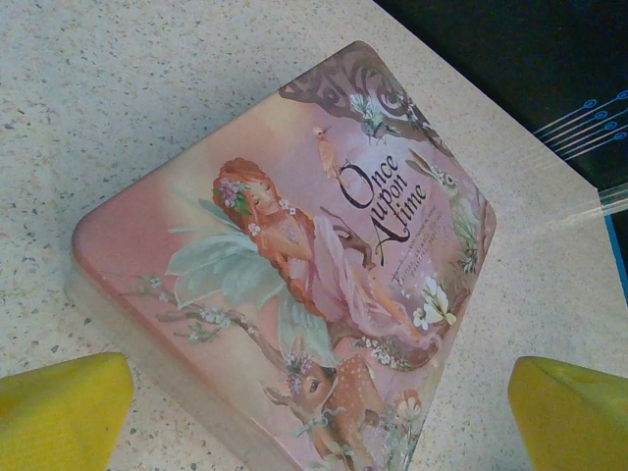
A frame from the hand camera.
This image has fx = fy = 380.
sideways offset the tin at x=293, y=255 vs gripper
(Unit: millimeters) It comes to 12 mm left.
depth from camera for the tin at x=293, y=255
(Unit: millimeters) 181 mm from the camera.
